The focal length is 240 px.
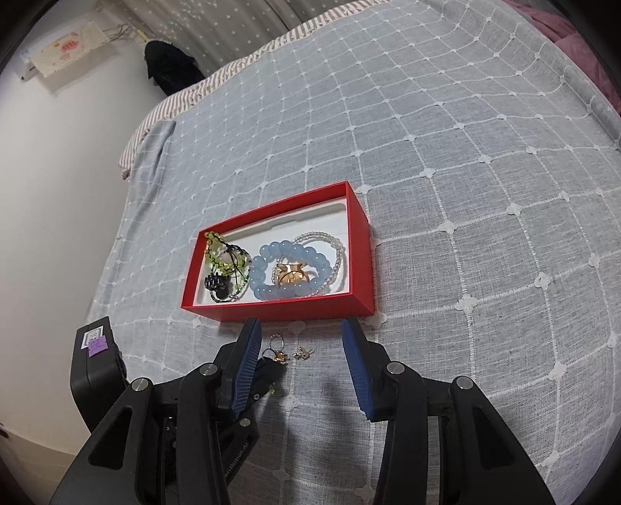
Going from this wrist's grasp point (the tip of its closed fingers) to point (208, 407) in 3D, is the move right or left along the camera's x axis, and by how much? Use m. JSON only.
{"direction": "left", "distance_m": 0.031}

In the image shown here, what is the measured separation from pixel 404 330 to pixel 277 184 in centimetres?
25.9

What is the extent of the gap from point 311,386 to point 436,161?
253 millimetres

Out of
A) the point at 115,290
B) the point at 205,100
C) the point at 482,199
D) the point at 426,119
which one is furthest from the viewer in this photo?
the point at 205,100

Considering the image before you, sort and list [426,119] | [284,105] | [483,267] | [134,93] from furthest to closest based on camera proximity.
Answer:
[134,93] > [284,105] > [426,119] > [483,267]

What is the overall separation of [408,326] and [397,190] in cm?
13.6

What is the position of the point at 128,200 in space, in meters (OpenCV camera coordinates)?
(-0.754, -0.263, 0.800)

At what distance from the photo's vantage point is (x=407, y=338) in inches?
6.11

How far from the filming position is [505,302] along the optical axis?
0.410 ft

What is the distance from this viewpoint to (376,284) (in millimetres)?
189

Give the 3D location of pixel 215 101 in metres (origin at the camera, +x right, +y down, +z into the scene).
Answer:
(-0.321, -0.587, 0.687)

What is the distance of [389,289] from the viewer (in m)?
0.181

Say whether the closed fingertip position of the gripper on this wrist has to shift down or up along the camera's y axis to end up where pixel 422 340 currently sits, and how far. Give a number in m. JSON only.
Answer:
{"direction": "down", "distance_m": 0.020}

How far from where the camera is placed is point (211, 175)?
0.490 m

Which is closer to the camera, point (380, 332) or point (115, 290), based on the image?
point (380, 332)

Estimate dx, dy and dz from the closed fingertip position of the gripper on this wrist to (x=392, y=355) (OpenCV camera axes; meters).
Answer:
(0.064, 0.031, 0.026)

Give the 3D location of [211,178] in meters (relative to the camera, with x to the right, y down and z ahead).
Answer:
(-0.204, -0.184, 0.479)

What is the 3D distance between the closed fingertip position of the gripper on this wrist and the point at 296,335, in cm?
8.3

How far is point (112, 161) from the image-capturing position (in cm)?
137.5

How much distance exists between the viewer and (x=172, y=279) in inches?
14.18

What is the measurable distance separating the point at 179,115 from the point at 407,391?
1.106m

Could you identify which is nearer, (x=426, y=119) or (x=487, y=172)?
(x=487, y=172)

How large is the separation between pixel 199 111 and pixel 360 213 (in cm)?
87.7

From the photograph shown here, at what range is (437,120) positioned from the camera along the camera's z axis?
23.7 centimetres

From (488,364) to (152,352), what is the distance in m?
0.420

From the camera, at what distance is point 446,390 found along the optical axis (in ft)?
0.217

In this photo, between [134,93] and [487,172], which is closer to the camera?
[487,172]
